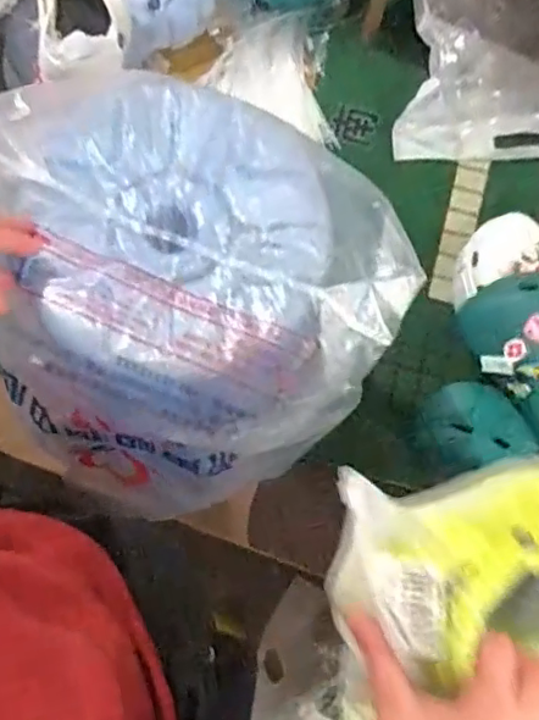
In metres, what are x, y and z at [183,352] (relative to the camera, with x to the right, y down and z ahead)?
(-0.066, -0.003, 0.513)

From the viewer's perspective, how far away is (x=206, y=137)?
23.01 inches

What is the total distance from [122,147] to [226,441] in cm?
25.2

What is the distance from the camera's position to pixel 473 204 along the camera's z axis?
932 millimetres

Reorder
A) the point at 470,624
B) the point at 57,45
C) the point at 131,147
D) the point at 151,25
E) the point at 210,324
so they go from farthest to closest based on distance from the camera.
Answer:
1. the point at 151,25
2. the point at 57,45
3. the point at 131,147
4. the point at 210,324
5. the point at 470,624

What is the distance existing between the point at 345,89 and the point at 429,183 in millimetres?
169

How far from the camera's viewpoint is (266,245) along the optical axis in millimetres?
556

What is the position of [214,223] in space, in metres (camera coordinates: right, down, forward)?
(-0.046, -0.102, 0.556)

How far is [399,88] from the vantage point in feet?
3.211

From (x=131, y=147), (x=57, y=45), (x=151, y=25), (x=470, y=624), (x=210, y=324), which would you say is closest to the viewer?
(x=470, y=624)

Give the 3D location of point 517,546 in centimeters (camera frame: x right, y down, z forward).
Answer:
(15.7, 12.1, 43.0)

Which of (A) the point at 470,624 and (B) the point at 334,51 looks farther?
(B) the point at 334,51

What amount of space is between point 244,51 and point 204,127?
40.9cm

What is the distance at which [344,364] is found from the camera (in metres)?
0.540

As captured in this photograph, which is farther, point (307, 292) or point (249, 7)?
point (249, 7)

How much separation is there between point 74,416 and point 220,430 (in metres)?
0.133

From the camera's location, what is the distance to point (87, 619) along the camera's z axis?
0.405 metres

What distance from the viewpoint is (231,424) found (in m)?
0.518

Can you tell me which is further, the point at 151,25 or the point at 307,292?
the point at 151,25

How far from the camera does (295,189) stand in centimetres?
57.9

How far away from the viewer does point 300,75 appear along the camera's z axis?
0.957 meters

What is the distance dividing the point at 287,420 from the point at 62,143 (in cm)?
28.4

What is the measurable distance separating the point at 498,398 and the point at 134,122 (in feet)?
1.373
